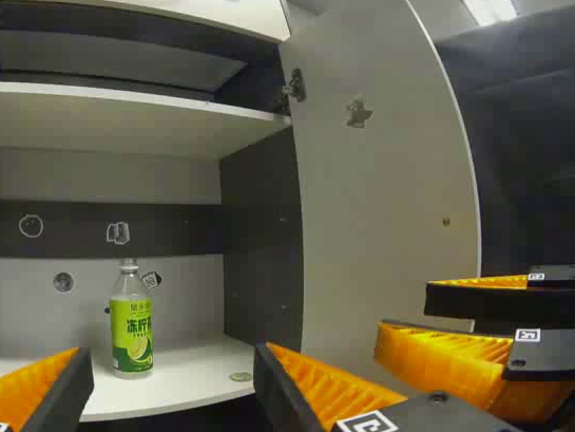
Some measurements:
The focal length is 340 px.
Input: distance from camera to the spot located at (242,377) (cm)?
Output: around 47.7 cm
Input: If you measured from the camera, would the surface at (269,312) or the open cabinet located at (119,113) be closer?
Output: the open cabinet located at (119,113)
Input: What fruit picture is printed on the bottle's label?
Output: A lemon slice
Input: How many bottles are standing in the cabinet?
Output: There is one bottle in the cabinet.
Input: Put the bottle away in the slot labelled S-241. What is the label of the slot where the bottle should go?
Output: S-241
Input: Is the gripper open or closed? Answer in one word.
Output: Open
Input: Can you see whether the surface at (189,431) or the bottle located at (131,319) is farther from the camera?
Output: the surface at (189,431)
